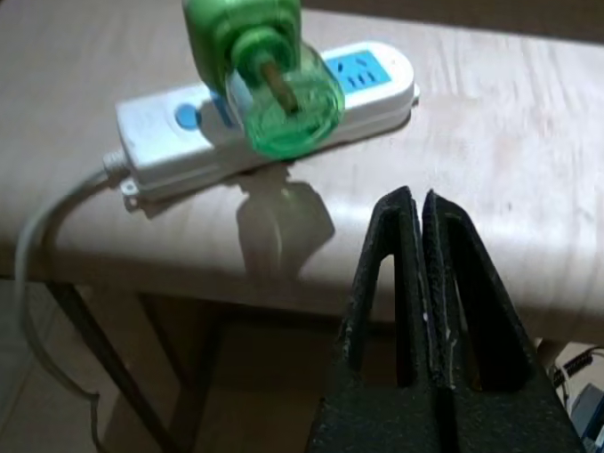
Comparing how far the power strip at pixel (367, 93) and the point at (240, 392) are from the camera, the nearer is the power strip at pixel (367, 93).
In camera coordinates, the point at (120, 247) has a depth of 33 cm.
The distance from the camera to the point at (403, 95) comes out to 34 cm.
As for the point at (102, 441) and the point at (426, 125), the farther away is the point at (102, 441).
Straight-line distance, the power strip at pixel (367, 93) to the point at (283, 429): 82 cm.
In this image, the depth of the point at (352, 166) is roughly 34 cm.
